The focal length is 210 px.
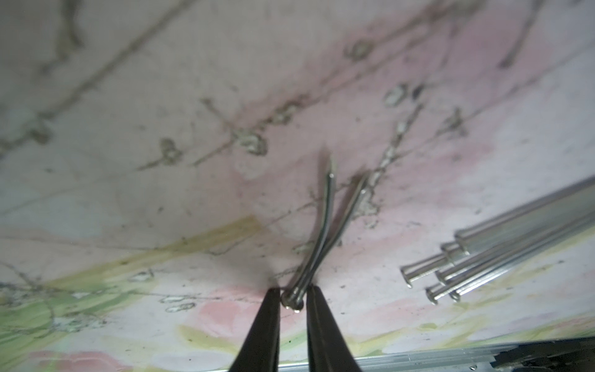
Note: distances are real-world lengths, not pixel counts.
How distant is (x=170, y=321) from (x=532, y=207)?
0.160m

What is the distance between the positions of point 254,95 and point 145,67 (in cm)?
1.8

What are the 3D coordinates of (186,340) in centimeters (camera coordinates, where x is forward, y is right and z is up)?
(12.7, -6.5, -9.1)

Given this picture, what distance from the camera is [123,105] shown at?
0.039 metres

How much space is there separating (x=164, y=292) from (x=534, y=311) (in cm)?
25.9

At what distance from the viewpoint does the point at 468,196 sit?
6.5cm

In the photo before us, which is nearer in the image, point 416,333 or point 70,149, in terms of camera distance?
point 70,149

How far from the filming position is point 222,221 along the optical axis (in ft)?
0.202

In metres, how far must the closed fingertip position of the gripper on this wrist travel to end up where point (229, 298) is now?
0.030

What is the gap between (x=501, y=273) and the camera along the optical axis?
0.344 ft

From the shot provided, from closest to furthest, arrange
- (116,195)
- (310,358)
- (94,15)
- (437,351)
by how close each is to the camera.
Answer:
(94,15)
(116,195)
(310,358)
(437,351)

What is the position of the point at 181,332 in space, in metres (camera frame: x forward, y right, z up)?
(0.118, -0.063, -0.080)

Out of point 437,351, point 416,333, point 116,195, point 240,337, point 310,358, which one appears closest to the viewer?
point 116,195

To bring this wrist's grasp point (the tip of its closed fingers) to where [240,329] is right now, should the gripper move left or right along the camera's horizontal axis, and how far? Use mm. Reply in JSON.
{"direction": "left", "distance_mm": 31}

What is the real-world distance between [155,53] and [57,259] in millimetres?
74

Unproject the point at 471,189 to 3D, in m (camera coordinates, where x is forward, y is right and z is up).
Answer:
(0.063, 0.054, -0.002)

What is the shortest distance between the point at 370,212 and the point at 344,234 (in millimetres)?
12

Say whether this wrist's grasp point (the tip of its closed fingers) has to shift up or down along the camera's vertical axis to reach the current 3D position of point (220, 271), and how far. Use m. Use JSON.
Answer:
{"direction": "up", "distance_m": 0.018}

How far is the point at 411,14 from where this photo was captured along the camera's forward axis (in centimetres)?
3.4

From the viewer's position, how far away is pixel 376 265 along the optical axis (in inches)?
3.49

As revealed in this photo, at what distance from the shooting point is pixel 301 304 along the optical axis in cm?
9.6

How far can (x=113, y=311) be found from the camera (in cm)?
9.3

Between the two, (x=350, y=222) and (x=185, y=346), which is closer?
(x=350, y=222)

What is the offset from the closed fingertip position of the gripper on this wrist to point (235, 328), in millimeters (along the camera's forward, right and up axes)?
(26, -34, -30)

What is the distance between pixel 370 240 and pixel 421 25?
6.0 centimetres

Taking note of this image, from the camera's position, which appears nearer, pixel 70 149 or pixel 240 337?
pixel 70 149

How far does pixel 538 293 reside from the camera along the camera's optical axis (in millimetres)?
135
